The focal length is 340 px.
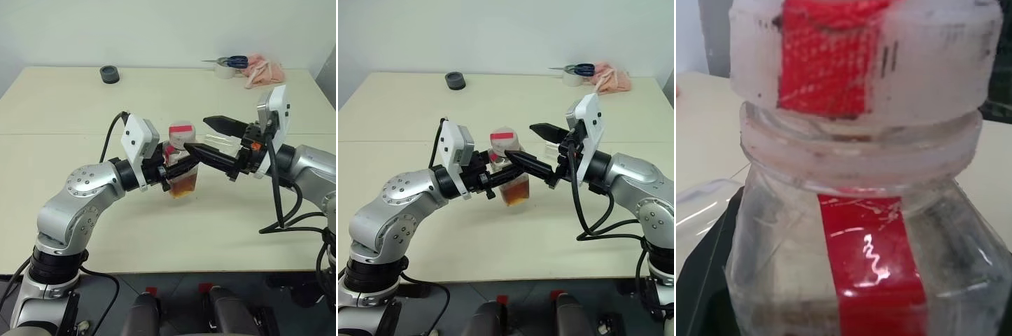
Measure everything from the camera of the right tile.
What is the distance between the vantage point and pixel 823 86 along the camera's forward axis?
0.061 metres

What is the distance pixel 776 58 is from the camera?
0.198ft

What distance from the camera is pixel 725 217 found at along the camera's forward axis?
0.235 feet

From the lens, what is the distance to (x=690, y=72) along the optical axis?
771mm

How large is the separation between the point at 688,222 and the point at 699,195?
0.028 meters

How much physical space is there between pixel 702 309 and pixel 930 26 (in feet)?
0.199

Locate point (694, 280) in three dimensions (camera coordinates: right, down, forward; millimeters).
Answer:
(-28, 21, 61)

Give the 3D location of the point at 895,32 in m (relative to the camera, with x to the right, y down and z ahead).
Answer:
(0.009, -0.023, 0.057)

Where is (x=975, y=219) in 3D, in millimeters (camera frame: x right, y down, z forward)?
(26, 10, 70)

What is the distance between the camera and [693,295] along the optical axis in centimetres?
5.8

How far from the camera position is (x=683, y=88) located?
0.674 meters

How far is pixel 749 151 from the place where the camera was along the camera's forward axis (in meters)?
0.064

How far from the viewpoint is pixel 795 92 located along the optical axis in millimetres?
62

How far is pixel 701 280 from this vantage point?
2.38 inches
